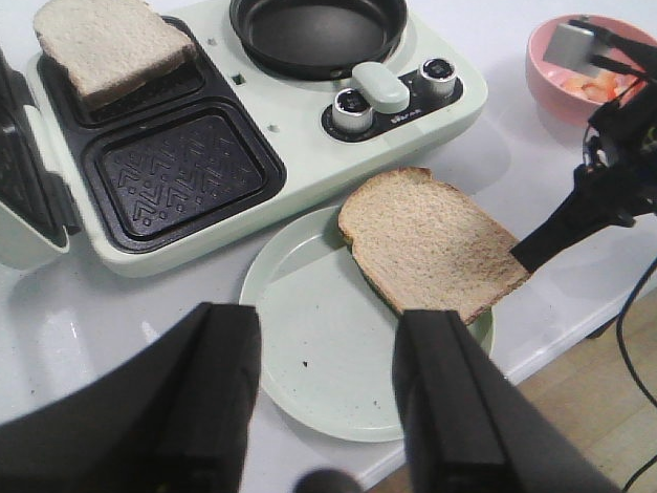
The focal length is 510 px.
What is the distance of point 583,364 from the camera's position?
120.0 cm

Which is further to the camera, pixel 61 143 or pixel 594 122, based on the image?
pixel 61 143

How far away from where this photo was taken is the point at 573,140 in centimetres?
49.6

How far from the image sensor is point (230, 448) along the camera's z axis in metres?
0.078

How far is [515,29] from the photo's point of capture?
1.926ft

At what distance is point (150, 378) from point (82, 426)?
1.4 cm

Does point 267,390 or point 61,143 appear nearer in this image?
point 267,390

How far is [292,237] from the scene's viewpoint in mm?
416

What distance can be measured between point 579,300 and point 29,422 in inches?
16.20

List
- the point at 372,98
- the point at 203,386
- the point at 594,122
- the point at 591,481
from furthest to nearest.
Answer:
the point at 372,98, the point at 594,122, the point at 203,386, the point at 591,481

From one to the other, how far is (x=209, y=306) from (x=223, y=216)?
0.872ft

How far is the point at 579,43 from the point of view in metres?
0.293

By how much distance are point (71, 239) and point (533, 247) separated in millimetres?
358

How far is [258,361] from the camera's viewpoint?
115mm

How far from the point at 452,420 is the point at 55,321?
0.385 metres

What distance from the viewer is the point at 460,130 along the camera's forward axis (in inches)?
17.61

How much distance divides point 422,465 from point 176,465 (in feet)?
0.127

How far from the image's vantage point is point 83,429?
69 millimetres

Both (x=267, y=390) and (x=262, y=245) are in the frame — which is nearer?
(x=267, y=390)

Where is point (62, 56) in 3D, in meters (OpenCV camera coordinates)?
(-0.224, -0.160, 0.430)

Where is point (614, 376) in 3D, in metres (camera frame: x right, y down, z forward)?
(0.647, 0.292, 1.183)

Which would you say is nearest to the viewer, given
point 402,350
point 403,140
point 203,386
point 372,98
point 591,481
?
point 591,481

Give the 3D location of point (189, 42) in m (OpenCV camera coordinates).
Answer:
(-0.123, -0.180, 0.450)
